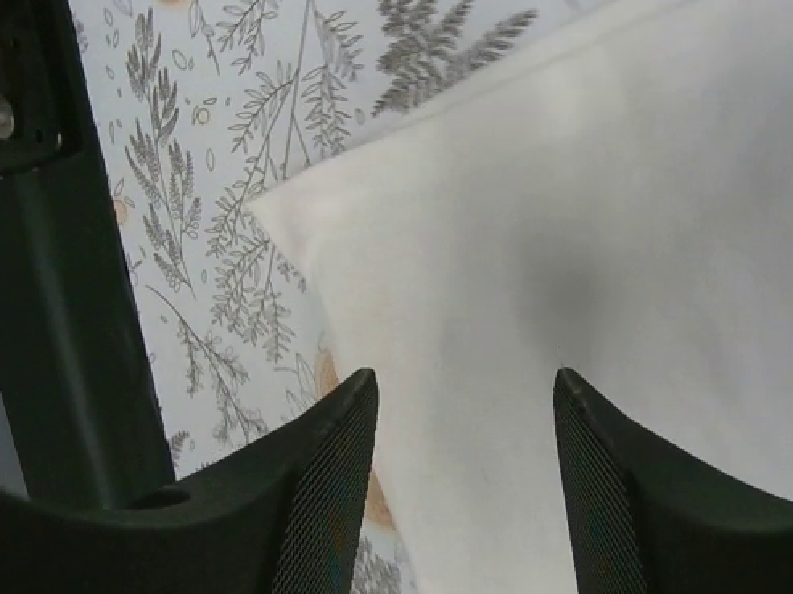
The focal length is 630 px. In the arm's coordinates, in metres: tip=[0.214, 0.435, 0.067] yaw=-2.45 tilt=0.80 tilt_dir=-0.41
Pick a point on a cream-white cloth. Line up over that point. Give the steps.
Cream-white cloth: pixel (711, 206)
Going straight down, the gripper lands at: (541, 334)
Offset right in the picture: about 0.048 m
Offset up in the picture: about 0.041 m
Picture right, in the arm's axes = (cos(yaw), sin(yaw)) = (cos(-2.45), sin(-2.45)) = (-0.770, -0.638)
Picture up, in the arm's axes = (-sin(yaw), cos(yaw)) = (0.638, -0.770)
Move = offset right * picture right + offset up * picture up = 0.048 * (-0.770, -0.638) + 0.041 * (0.638, -0.770) = (-0.011, -0.062) m
Goal = tip + move = (0.214, 0.435) + (-0.011, -0.062) = (0.203, 0.373) m
Length of the move = sqrt((-0.011)^2 + (-0.062)^2) = 0.063 m
Lined up before the move (within 0.02 m)? 0.063 >= 0.02, so no
